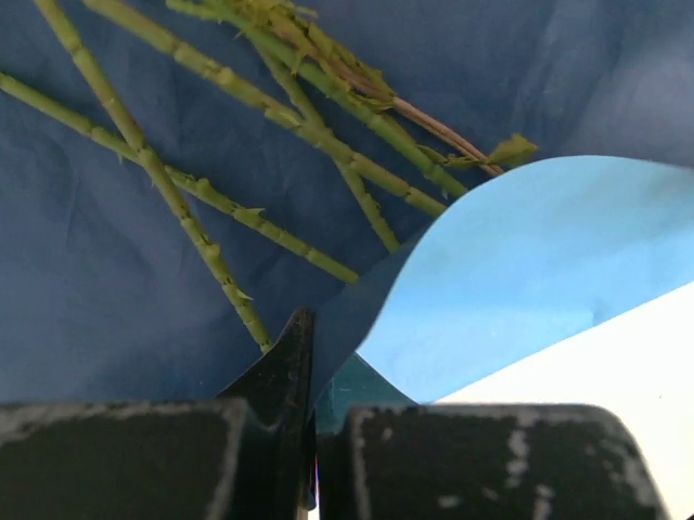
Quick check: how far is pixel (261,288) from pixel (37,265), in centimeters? 7.7 cm
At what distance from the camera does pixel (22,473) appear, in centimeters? 2.9 cm
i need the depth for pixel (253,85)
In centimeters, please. 14.6 cm
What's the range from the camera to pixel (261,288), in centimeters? 16.9 cm
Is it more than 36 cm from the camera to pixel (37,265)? Nope
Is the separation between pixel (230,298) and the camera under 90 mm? Nope
